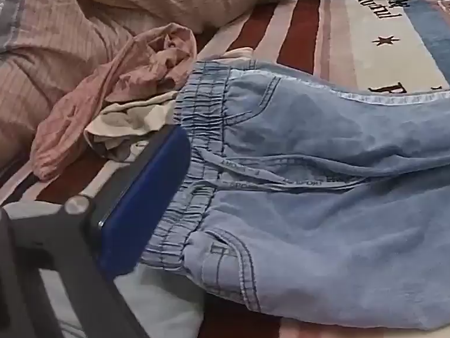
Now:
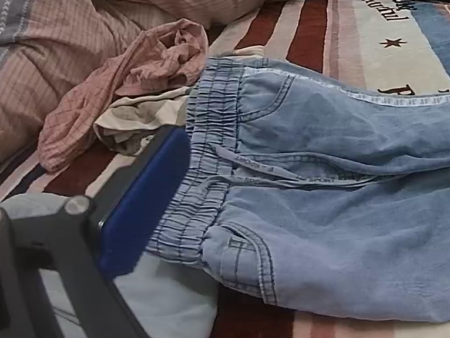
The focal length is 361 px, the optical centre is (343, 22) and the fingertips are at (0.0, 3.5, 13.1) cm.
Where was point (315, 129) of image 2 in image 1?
[301, 131]
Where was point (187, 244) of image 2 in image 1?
[169, 250]
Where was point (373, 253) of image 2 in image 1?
[361, 258]
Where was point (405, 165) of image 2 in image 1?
[395, 166]
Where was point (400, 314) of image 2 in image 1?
[389, 321]
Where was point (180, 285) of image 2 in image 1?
[165, 292]
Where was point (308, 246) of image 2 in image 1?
[294, 251]
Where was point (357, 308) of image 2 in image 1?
[344, 316]
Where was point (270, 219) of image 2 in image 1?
[256, 224]
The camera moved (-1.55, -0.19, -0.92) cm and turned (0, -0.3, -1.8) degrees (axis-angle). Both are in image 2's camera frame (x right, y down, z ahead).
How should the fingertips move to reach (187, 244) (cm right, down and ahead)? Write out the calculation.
Match in image 1: (169, 250)
Lens distortion: too large to triangulate
Depth by eye: about 21.0 cm
Right of the camera: about -11.5 cm
Down from the camera: about 16.4 cm
Offset = (right, down, depth) - fingertips = (-11.5, 16.4, 21.0) - (0.0, 3.5, 13.1) = (-11.5, 12.9, 7.9) cm
Between the fingers? no
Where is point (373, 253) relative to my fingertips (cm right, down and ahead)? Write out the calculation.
Match in image 1: (361, 258)
Lens distortion: too large to triangulate
Depth by eye: about 23.6 cm
Right of the camera: about 2.3 cm
Down from the camera: about 17.8 cm
Offset = (right, down, depth) - fingertips = (2.3, 17.8, 23.6) - (0.0, 3.5, 13.1) = (2.3, 14.3, 10.5) cm
Between the fingers? no
